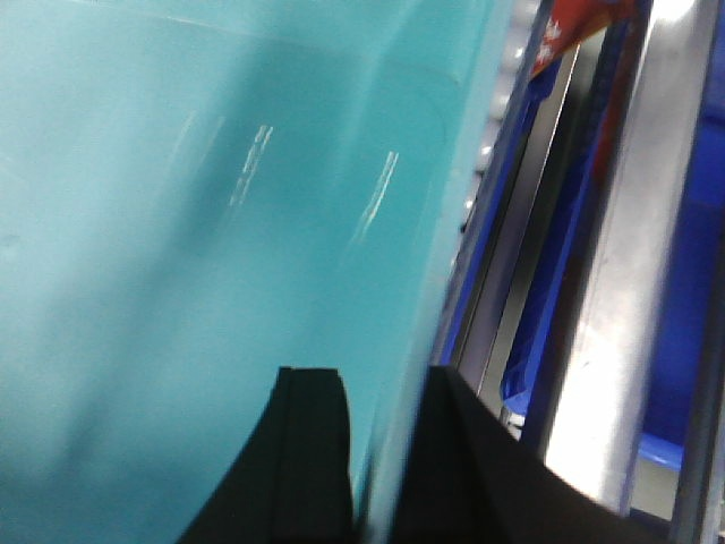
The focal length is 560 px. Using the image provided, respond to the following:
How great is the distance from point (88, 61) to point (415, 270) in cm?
15.1

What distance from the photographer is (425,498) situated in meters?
0.079

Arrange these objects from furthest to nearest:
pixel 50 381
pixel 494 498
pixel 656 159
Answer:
pixel 656 159 → pixel 50 381 → pixel 494 498

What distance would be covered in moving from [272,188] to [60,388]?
0.104 metres

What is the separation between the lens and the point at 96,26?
225 mm

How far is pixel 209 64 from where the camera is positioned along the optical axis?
0.221 metres

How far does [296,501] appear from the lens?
0.074m

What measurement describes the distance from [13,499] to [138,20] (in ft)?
0.601

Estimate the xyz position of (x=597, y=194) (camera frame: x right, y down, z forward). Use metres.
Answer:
(0.108, -0.027, 0.258)

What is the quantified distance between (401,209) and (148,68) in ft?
0.371

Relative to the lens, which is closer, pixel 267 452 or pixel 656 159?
pixel 267 452

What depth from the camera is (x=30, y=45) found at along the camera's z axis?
22.3 cm

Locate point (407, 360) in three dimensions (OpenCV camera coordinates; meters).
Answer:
(0.008, 0.020, 0.102)

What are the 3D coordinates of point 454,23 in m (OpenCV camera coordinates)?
(0.034, -0.084, 0.205)

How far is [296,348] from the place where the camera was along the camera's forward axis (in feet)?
0.666

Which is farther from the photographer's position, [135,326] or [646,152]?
[646,152]

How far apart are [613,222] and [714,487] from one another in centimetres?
12.5

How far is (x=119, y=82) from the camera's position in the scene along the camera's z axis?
0.220 metres

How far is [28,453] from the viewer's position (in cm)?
19.7

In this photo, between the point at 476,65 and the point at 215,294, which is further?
the point at 215,294

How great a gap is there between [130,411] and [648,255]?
0.709ft

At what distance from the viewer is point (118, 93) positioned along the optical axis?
21.9cm

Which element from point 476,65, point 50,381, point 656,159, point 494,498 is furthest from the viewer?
point 656,159
